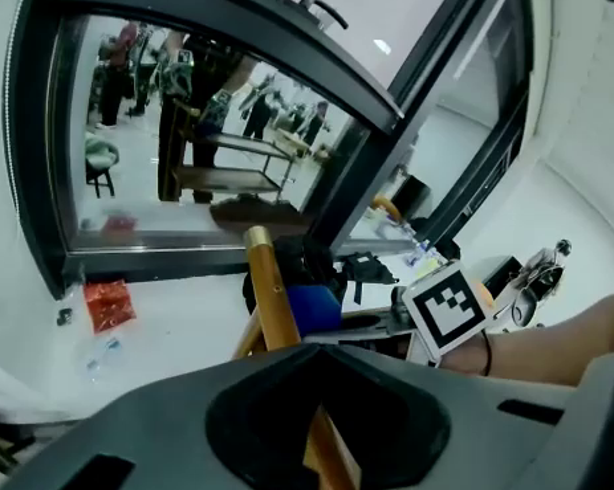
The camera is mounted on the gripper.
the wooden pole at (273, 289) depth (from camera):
16.8cm
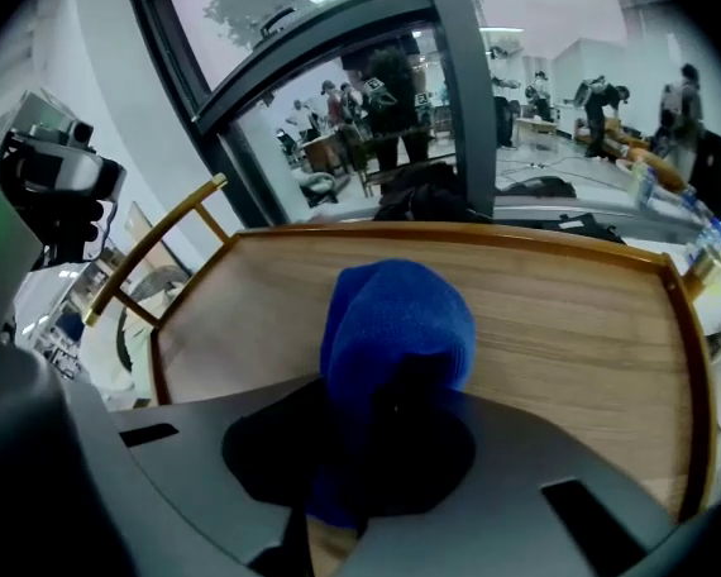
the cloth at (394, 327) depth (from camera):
8.2cm
